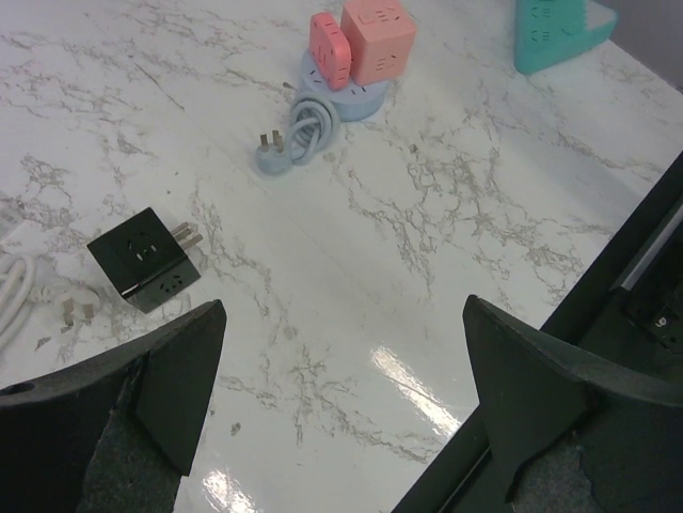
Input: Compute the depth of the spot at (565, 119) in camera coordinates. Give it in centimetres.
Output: 51.7 centimetres
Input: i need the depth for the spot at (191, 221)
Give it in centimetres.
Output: 41.3 centimetres
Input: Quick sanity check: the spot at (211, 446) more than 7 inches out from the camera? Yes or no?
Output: yes
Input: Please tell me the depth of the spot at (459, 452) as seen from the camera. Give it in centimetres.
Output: 36.8 centimetres
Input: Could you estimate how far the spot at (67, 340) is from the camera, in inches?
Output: 14.2 inches
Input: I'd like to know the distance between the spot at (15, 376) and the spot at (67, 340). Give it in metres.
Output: 0.046 metres
